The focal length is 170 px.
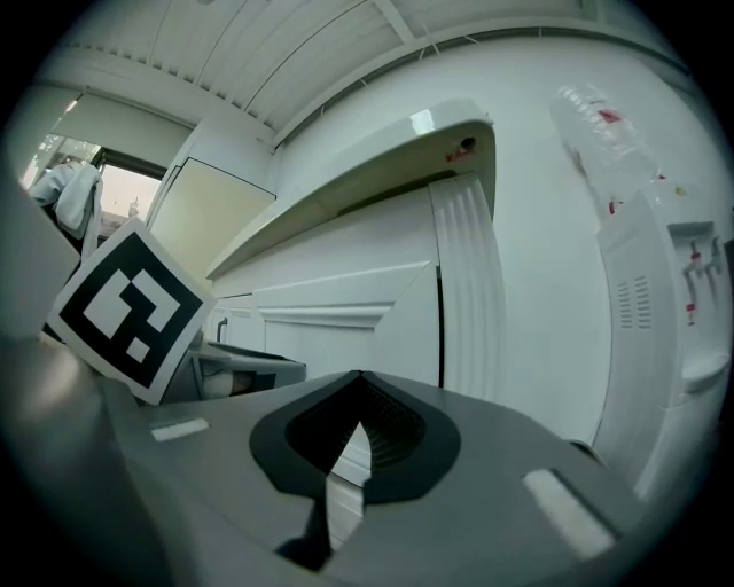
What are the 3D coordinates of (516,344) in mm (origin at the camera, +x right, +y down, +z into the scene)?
(449, 160, 410)

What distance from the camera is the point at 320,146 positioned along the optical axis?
3.993 feet

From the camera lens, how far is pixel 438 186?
15.2 cm

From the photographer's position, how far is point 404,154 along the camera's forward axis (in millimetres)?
131

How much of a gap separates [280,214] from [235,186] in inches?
62.07

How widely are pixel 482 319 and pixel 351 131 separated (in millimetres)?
1514

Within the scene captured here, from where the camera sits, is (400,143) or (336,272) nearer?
(400,143)

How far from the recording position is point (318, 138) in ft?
4.21

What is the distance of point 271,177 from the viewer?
65.12 inches

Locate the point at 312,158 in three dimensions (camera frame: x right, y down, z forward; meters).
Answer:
(-0.463, -1.143, 1.245)

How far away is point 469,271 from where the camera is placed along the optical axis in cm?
13.0

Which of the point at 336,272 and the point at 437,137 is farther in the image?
the point at 336,272

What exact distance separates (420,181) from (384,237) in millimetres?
71

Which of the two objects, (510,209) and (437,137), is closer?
(437,137)

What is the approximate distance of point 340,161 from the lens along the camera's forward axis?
164 mm

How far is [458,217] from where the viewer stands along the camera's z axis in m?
0.14

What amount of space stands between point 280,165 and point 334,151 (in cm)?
108.0

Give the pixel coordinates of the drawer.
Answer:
[344,308]
